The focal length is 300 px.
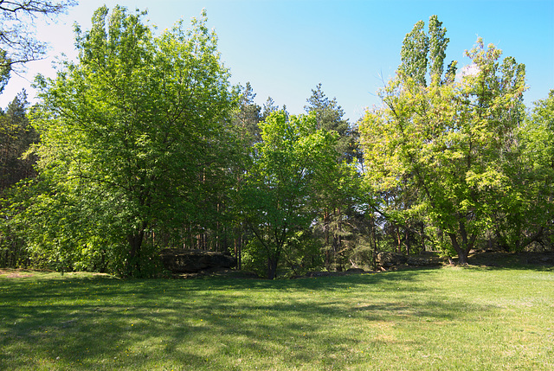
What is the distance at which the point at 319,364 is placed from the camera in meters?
5.57

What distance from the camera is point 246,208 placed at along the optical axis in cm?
2009

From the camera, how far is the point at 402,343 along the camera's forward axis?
6.60 metres

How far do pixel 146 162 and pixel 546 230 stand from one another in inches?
1332

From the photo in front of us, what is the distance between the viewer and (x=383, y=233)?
41.5 m

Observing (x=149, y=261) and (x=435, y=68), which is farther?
(x=435, y=68)

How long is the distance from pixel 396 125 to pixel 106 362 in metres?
25.1

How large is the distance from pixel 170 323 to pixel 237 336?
2.06 meters

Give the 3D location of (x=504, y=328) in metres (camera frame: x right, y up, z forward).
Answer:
(5.78, -3.63, 7.53)

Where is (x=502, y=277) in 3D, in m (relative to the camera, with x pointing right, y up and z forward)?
(13.50, -5.49, 17.73)

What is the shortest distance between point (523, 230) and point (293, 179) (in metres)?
20.7

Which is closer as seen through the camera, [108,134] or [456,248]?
[108,134]

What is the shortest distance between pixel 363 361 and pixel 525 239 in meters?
27.9

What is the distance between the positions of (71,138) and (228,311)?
13.7 m

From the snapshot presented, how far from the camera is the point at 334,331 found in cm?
744

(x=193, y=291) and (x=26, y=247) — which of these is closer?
(x=193, y=291)

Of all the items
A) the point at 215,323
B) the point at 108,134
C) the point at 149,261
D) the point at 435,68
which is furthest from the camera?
the point at 435,68

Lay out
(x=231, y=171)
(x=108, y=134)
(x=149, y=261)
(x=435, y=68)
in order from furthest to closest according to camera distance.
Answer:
(x=435, y=68)
(x=231, y=171)
(x=149, y=261)
(x=108, y=134)

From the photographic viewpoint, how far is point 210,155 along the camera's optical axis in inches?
730

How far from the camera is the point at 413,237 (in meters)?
40.6

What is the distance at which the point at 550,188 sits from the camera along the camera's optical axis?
897 inches

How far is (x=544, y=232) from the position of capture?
90.0 ft

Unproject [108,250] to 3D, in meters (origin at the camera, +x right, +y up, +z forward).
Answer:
(-9.52, -3.67, 16.75)
